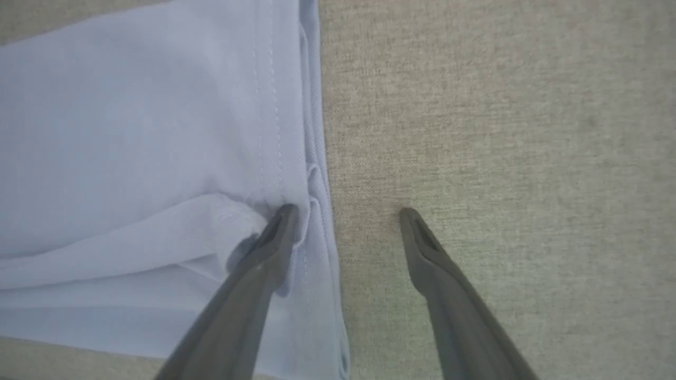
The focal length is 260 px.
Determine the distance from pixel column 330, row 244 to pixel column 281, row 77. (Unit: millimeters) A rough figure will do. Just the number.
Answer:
67
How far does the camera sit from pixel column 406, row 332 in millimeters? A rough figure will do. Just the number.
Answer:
105
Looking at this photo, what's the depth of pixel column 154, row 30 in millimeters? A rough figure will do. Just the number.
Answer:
105
